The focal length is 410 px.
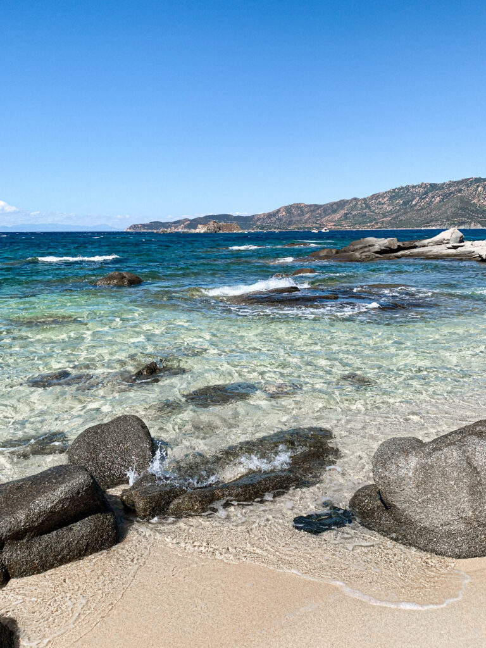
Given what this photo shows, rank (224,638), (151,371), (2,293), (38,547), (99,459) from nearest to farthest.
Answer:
(224,638)
(38,547)
(99,459)
(151,371)
(2,293)

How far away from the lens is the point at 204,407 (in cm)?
657

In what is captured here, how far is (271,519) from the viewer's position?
3820mm

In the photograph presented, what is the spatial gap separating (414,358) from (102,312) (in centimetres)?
1003

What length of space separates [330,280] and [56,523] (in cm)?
2103

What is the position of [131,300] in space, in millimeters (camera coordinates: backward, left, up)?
(-16500, 4449, 925)

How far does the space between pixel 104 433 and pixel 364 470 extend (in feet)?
10.3

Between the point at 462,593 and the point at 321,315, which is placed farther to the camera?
the point at 321,315

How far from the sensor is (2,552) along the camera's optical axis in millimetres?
3199

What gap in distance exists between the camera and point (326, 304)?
1546 cm

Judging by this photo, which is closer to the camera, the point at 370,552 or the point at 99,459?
the point at 370,552

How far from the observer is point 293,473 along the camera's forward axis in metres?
4.61

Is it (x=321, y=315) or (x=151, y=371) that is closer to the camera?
(x=151, y=371)

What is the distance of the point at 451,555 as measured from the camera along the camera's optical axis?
329cm

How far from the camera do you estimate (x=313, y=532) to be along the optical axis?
3631 millimetres

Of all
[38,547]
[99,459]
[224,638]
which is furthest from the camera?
[99,459]

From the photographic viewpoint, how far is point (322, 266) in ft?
104

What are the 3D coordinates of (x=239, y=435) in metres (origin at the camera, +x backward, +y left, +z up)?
(-5.63, 0.05, -1.53)

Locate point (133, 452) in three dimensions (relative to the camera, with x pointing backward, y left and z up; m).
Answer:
(-4.88, 1.29, -1.53)

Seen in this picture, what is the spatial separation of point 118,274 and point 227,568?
2005 centimetres

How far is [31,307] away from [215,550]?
46.1 feet

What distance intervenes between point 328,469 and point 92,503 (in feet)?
8.37

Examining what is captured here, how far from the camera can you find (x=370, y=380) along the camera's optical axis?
7621 mm
